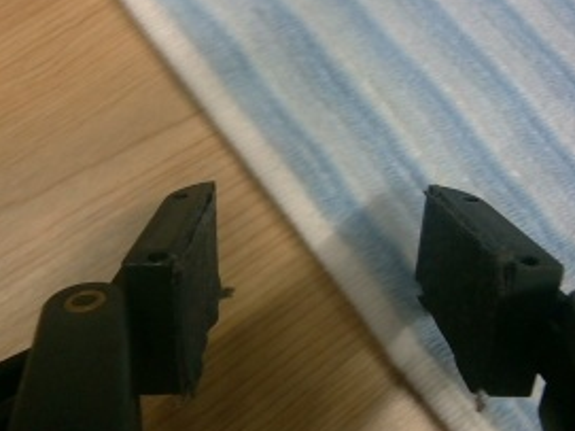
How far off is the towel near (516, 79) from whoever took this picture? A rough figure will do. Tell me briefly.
Depth: 5 in.
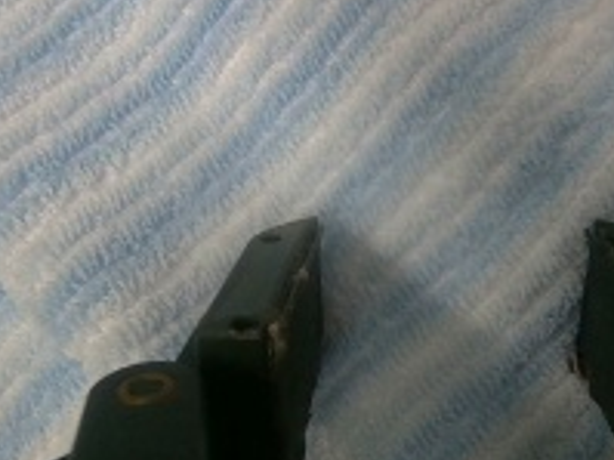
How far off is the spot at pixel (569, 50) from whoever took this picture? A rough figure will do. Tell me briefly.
Depth: 4 in.
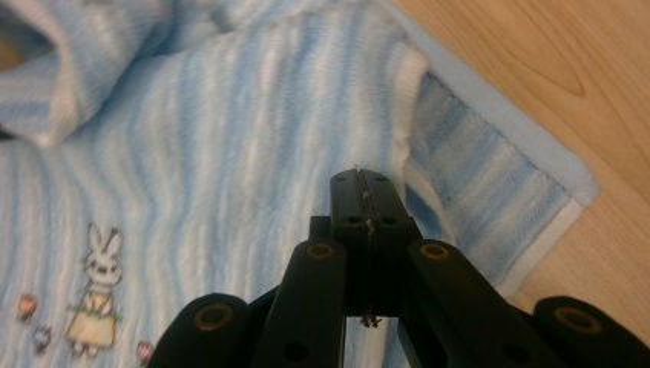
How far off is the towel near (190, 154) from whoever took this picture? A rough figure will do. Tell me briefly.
Depth: 5 in.
